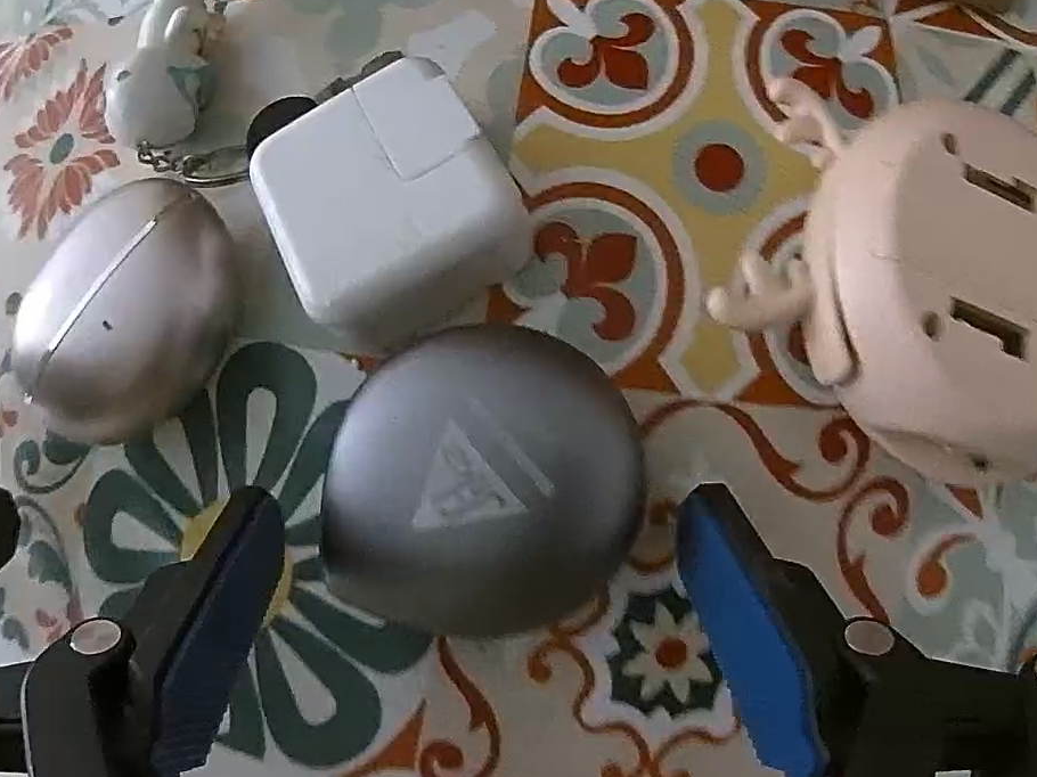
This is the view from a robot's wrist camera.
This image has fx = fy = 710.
Looking from the camera, where would a wedge on the pink round gadget stop it from drifting sideways into the white charger cube seen at (394, 213), right or left?
left
Which direction, right or left as seen in the image, should the pink round gadget be nudged to get it closer to the white charger cube seen at (394, 213)?
left
